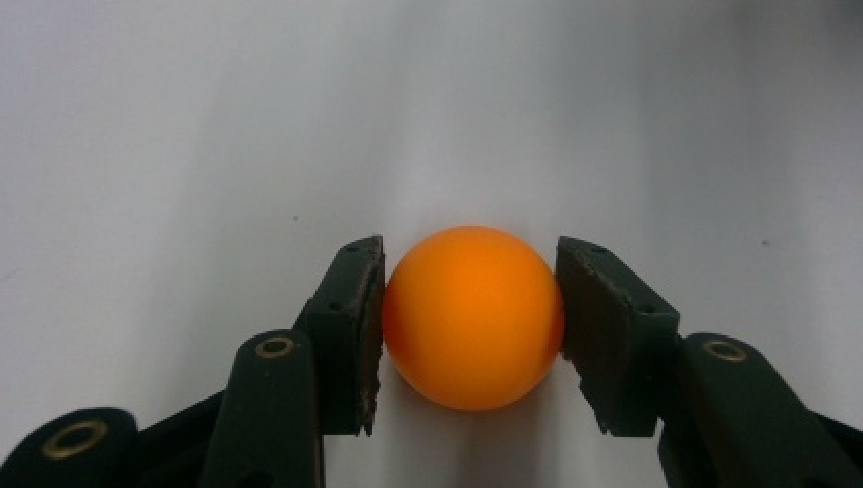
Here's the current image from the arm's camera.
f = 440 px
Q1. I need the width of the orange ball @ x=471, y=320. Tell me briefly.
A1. 0.033 meters

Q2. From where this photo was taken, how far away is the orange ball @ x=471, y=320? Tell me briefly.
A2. Depth: 0.072 meters.

